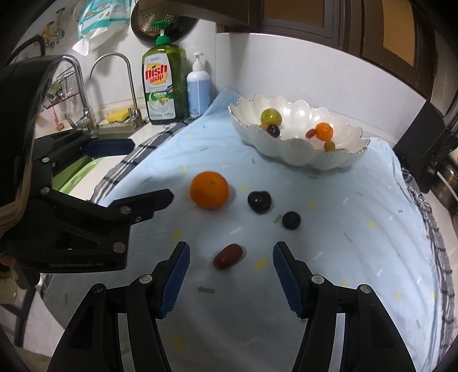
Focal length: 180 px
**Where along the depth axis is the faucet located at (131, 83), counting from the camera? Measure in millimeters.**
356 mm

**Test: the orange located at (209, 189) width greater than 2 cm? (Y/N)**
Y

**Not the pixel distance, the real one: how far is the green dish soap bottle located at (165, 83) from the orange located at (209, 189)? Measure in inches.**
12.9 in

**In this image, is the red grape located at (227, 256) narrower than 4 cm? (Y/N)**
Y

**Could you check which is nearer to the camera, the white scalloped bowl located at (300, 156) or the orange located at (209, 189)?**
the orange

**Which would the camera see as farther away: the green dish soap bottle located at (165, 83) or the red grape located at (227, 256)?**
the green dish soap bottle

